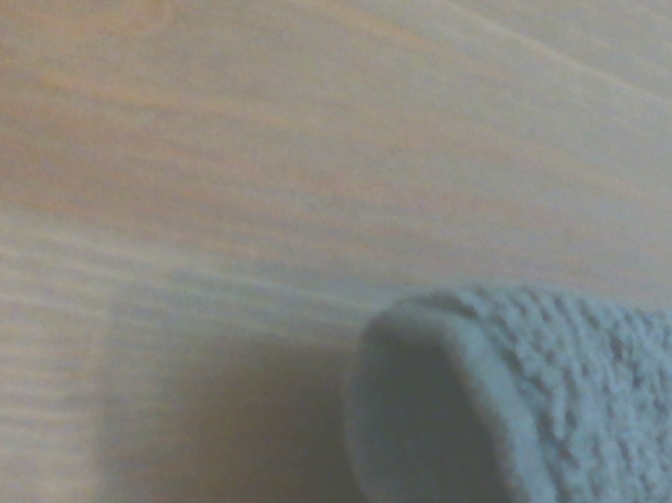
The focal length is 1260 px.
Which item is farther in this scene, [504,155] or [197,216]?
[504,155]

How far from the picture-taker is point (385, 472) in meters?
0.133

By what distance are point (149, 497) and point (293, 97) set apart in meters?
0.057

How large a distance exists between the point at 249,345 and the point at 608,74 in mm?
105

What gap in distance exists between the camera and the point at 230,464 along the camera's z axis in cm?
14.0

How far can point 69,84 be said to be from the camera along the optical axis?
138 mm

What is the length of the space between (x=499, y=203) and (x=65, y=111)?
2.97 inches

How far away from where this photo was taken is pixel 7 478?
0.121 meters

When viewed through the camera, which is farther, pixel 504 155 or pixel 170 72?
pixel 504 155

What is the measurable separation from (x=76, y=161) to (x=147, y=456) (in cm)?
3.2

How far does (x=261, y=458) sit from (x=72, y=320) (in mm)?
28

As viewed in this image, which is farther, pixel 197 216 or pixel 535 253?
pixel 535 253

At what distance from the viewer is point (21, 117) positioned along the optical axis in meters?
0.133

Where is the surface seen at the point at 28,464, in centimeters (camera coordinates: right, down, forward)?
(-3.0, 2.1, 12.2)

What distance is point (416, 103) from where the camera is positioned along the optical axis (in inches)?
7.14

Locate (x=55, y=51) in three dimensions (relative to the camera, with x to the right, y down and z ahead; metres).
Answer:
(-0.029, -0.021, 0.138)

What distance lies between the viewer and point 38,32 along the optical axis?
0.449ft

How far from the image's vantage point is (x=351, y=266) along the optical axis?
0.534 feet

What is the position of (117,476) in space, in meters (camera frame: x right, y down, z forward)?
(-0.022, 0.023, 0.129)

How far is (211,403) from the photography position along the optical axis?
0.461 ft

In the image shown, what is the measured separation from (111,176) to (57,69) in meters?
0.012
